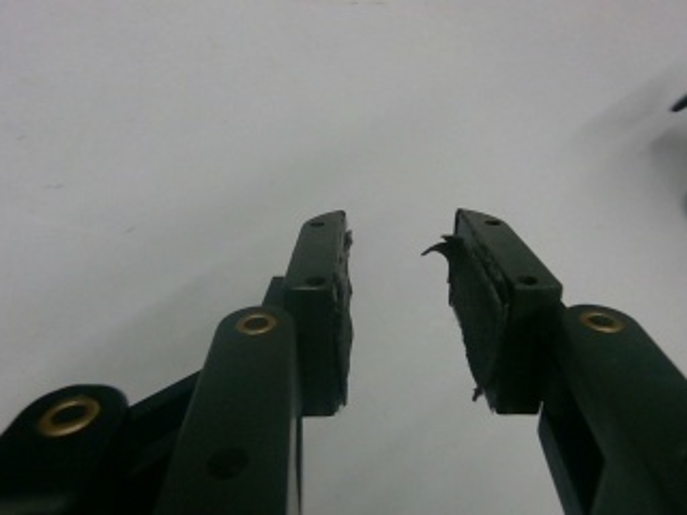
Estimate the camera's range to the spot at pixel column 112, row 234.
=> About 17.4 centimeters
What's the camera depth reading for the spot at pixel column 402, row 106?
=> About 22.2 centimeters
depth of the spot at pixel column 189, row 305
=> About 16.8 centimeters
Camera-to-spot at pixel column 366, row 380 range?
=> About 16.8 centimeters
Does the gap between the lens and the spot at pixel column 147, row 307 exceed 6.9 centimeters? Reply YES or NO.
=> YES
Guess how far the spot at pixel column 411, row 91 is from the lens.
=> About 22.7 centimeters
